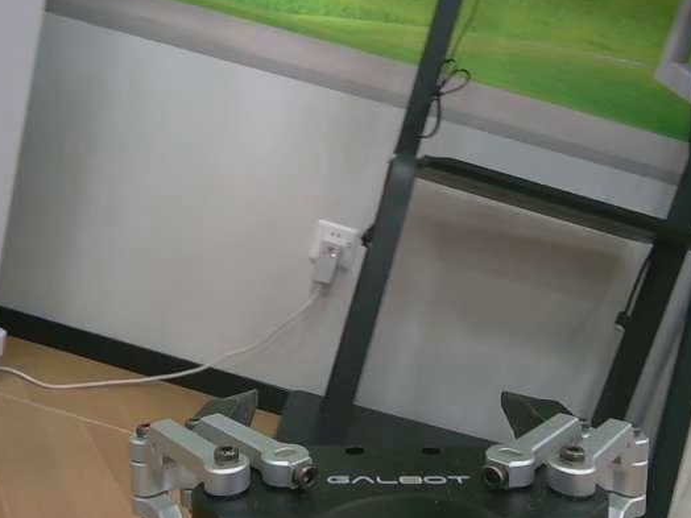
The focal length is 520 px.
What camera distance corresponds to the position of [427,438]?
39.77 inches

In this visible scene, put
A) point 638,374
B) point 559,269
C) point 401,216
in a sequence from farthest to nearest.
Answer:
point 559,269, point 638,374, point 401,216

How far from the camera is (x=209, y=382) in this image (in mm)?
1119

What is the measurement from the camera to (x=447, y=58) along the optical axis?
0.979m

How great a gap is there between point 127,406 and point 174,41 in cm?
72.9

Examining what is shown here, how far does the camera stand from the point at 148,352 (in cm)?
112.1

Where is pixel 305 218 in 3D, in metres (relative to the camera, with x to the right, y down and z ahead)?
(-0.083, -0.084, 1.079)

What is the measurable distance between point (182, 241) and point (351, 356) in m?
0.510

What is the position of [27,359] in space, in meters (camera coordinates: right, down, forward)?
(-0.657, 0.207, 1.061)

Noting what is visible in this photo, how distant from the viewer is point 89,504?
704mm

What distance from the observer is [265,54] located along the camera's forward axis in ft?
3.441

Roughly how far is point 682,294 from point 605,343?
0.173 meters

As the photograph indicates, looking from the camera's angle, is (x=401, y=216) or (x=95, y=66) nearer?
(x=401, y=216)

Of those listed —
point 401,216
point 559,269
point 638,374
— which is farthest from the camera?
point 559,269

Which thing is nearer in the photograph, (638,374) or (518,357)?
(638,374)

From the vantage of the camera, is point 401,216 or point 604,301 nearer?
point 401,216

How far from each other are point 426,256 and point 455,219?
95 mm

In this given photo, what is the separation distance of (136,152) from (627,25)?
3.300 feet

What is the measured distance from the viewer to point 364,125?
41.40 inches

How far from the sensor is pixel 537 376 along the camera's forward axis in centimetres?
108.0

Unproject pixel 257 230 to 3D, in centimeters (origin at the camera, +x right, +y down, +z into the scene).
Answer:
(-18.3, -6.0, 108.7)

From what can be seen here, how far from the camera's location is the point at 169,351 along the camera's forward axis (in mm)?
1127

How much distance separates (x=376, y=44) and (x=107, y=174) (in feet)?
2.019
